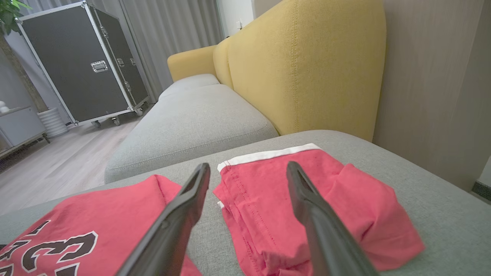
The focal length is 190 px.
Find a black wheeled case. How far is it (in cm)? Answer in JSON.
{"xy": [77, 61], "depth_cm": 196.3}
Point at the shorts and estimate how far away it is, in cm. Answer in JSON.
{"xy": [274, 206], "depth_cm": 19.6}
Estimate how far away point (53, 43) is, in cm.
184.7
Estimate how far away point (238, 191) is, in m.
0.218
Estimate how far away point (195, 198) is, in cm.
8.2
